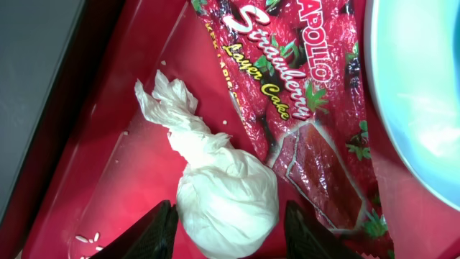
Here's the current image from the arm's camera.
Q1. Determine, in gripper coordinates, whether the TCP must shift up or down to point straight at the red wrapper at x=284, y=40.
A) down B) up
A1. B

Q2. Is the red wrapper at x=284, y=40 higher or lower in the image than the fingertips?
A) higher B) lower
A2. A

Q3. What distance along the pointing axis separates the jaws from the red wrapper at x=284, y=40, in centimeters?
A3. 2.5 cm.

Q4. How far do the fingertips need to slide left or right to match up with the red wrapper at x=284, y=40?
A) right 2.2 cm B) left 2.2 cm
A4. A

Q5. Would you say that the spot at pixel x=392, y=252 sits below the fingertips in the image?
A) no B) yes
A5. B

